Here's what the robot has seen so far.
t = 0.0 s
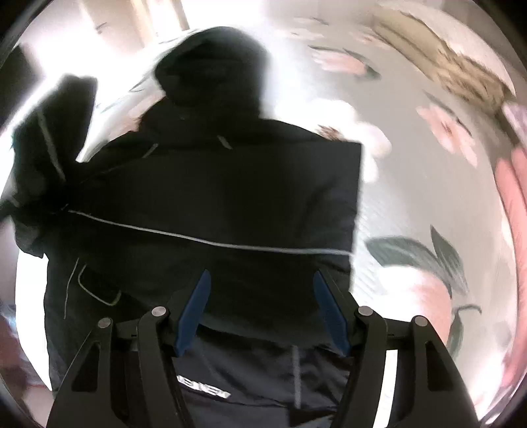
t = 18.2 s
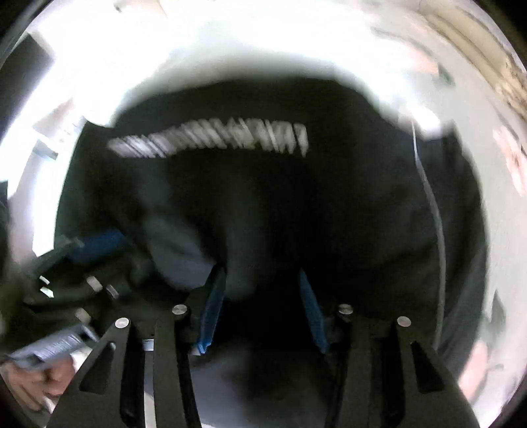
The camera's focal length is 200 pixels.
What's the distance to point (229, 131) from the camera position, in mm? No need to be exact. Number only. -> 130
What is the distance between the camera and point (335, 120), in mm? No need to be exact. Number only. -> 126
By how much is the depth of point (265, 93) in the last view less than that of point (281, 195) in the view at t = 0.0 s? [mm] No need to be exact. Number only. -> 117
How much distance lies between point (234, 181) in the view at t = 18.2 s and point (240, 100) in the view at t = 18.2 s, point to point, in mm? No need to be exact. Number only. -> 60
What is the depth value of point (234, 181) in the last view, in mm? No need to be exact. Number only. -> 132
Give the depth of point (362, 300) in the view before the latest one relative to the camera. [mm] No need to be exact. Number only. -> 220
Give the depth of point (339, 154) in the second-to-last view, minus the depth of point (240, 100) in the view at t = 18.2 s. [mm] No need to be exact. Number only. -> 142
